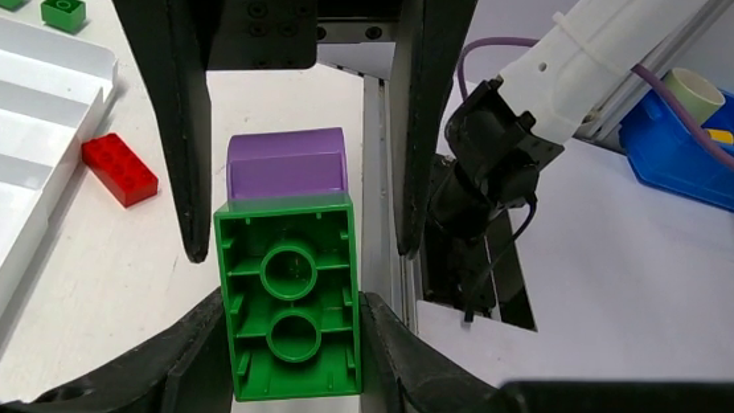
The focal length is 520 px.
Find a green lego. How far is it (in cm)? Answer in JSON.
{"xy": [64, 12], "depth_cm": 52.2}
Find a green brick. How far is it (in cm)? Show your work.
Location: (287, 250)
Opposite edges: (282, 198), (296, 396)
Size in pixels = sqrt((296 - 282)**2 + (396 - 198)**2) = 198 px
Physical size ~ 4.9 cm
Depth = focal length * physical size / size in pixels = 520 * 4.9 / 198 = 12.9 cm
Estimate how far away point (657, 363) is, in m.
0.507
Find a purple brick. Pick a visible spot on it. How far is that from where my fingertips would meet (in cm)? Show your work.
Where the fingertips would meet: pixel (298, 301), depth ~ 14.9 cm
Purple brick: pixel (304, 162), depth ~ 13.6 cm
Forward = object depth - fingertip depth = 13.6 - 14.9 = -1.3 cm
Right of the fingertips ~ 0.2 cm
Down from the fingertips ~ -3.8 cm
Distance = sqrt(forward**2 + right**2 + down**2) = sqrt((-1.3)**2 + 0.2**2 + (-3.8)**2) = 4.0 cm
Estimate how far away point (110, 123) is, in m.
0.478
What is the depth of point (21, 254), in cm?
34.6
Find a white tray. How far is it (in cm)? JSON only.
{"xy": [4, 95], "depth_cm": 43.4}
